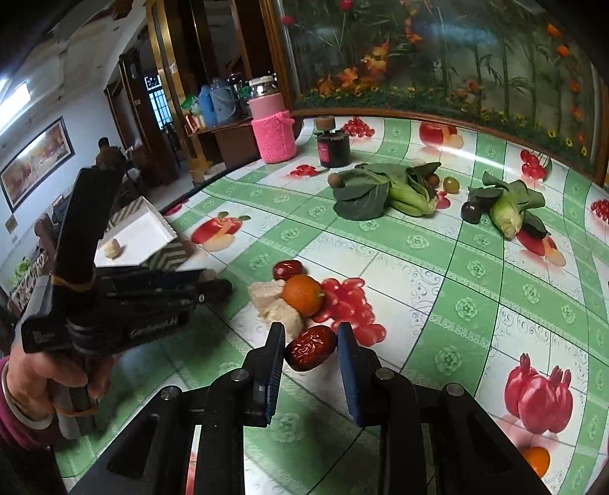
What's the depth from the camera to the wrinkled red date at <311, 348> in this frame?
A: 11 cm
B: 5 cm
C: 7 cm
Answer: A: 11 cm
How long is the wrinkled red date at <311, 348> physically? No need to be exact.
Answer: 3 cm
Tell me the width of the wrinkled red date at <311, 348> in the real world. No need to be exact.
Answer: 2 cm
